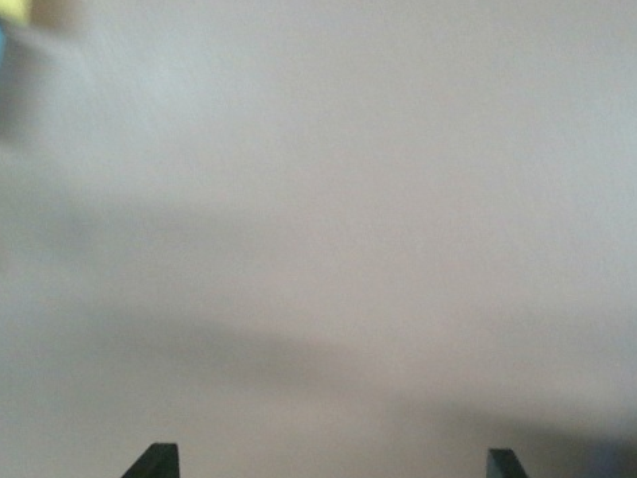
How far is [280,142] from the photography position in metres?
0.304

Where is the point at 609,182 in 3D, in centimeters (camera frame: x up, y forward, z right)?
(3.1, 27.4, 15.9)

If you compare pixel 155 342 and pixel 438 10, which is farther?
pixel 155 342

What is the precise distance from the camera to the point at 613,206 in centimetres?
27.5

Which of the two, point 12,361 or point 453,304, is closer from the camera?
point 453,304

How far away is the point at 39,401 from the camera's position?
13.54 inches

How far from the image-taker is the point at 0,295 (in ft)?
1.120

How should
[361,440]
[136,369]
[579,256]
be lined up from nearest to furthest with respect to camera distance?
[579,256] < [361,440] < [136,369]

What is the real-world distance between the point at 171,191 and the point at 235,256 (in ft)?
0.173

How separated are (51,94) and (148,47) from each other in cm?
6.5

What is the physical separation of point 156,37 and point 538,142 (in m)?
0.221

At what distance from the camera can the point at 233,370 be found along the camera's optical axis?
320 millimetres

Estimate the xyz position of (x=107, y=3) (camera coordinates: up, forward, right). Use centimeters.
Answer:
(13.2, 31.5, -11.8)

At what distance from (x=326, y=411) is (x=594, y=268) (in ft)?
0.582

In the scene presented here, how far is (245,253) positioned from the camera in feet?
1.025

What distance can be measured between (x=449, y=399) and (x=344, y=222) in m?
0.122

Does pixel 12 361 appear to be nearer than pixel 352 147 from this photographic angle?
No

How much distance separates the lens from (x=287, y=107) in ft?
0.989

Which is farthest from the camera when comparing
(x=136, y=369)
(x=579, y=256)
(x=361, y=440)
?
(x=136, y=369)

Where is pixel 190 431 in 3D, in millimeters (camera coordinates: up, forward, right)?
(-121, 328, -80)

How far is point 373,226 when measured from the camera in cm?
29.8

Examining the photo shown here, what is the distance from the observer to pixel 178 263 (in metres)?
0.320

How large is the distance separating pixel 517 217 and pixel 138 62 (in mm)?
232
